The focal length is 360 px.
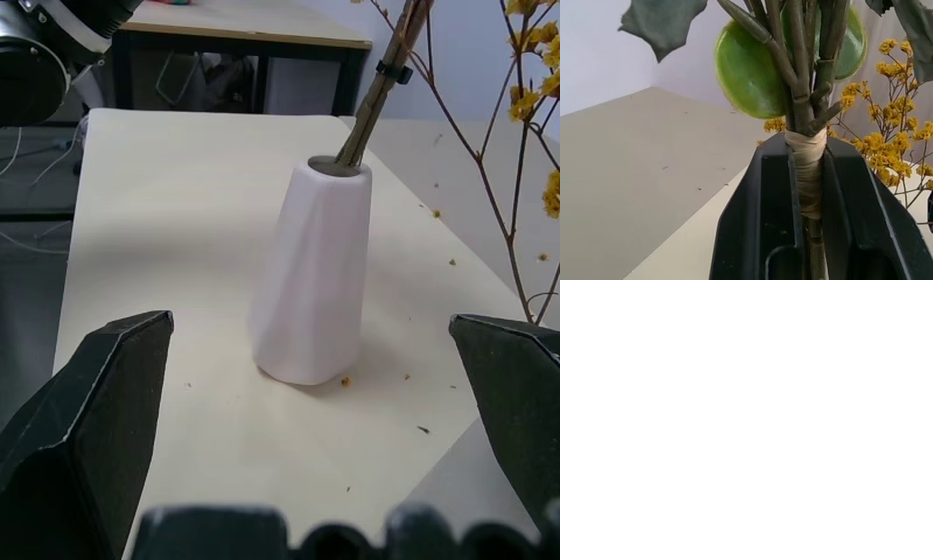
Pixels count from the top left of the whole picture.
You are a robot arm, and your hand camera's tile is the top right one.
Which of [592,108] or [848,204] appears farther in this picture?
[592,108]

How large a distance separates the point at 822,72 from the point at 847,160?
2.2cm

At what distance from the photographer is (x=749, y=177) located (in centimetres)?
8.2

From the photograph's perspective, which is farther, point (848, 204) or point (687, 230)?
point (687, 230)

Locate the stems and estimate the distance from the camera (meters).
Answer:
(807, 127), 0.086 meters

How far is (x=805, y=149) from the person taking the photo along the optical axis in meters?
0.088

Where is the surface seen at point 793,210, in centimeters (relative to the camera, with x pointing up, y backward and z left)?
(-1.4, -6.9, -0.9)

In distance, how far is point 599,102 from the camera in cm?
78.7

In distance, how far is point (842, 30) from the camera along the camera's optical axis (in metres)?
0.083

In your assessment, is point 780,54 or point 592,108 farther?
point 592,108

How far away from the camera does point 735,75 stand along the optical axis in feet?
0.278

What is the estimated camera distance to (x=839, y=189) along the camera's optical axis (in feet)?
0.242

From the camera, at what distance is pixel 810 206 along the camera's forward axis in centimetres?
9.1

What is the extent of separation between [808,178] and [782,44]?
1.33 inches

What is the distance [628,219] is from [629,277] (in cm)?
9.6

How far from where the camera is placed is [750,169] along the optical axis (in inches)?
3.30

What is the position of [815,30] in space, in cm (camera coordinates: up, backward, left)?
(2.6, -8.3, -1.7)

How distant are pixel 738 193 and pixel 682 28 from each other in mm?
38
